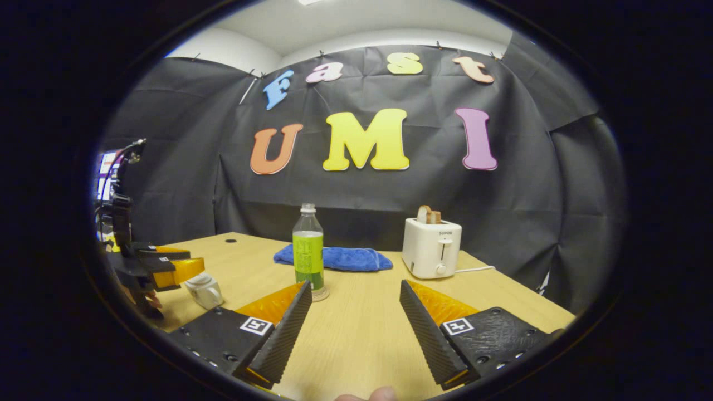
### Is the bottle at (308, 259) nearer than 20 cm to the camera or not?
nope

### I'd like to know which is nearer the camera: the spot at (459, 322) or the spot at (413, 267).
Should be the spot at (459, 322).

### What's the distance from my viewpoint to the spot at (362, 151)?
Roughly 68.4 cm from the viewpoint.

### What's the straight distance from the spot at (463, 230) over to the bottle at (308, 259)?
That's roughly 57.0 cm.

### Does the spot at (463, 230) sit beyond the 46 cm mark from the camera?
yep

